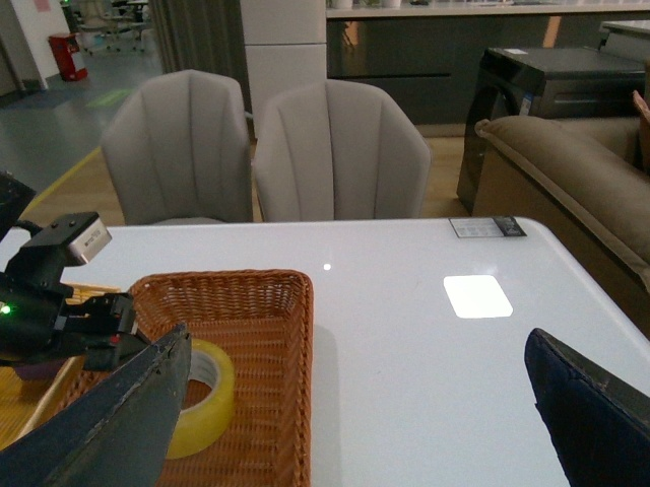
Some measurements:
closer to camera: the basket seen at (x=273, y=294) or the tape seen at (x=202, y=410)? The tape.
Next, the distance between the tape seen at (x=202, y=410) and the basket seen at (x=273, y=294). 7.7 inches.
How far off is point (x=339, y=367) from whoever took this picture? 20.3 inches.
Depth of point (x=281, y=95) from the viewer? 40.5 inches.
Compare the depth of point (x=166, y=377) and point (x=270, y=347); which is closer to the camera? Point (x=166, y=377).
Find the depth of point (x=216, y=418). 15.7 inches.
